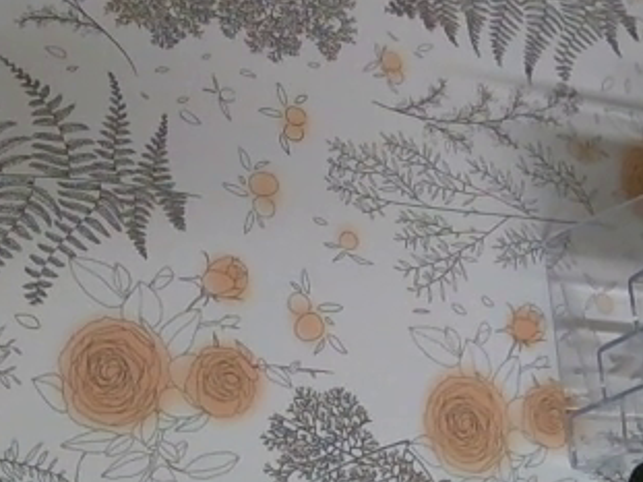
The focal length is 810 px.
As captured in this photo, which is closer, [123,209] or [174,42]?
[123,209]

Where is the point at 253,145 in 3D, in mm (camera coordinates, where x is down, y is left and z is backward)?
(-40, 29, -337)

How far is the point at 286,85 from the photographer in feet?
1.160

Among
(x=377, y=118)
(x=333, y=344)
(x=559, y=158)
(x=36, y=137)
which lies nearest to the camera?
(x=36, y=137)

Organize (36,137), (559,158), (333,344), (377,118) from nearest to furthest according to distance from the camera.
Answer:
(36,137)
(333,344)
(377,118)
(559,158)

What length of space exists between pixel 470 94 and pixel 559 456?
0.168 metres

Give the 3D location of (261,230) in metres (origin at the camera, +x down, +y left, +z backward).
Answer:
(-0.004, 0.025, -0.328)

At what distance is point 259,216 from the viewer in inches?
12.97

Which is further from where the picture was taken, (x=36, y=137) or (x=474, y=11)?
(x=474, y=11)

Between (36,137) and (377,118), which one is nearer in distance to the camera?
(36,137)

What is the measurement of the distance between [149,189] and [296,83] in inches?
3.42

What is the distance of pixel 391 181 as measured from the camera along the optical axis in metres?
0.362

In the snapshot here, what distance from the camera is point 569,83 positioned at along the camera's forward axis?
427 millimetres

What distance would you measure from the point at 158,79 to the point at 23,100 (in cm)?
5.7

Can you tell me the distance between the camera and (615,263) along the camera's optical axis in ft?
1.319

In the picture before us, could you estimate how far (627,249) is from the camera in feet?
1.339

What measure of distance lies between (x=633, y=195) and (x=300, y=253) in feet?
0.615

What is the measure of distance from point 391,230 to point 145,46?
131mm

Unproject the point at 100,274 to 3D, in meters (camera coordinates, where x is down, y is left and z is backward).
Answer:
(0.012, 0.083, -0.294)

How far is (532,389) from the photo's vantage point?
0.361 m

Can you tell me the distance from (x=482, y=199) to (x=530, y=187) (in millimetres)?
29

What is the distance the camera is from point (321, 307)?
12.98 inches

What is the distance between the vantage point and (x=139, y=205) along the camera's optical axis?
1.011 feet
